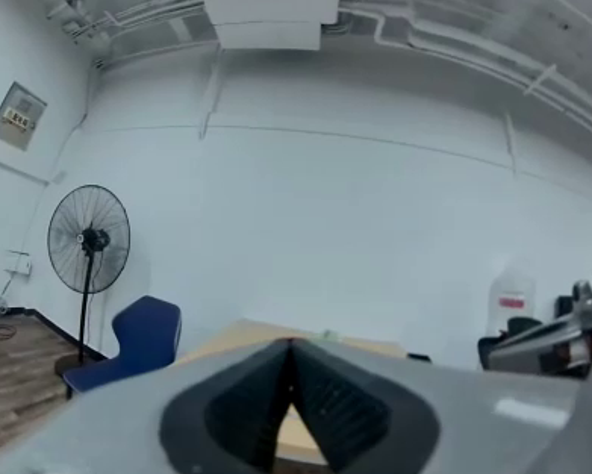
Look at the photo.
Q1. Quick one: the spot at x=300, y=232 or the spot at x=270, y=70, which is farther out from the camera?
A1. the spot at x=270, y=70

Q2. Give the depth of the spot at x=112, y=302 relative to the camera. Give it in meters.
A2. 1.52 m

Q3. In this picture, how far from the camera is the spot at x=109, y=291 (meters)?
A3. 1.53 m

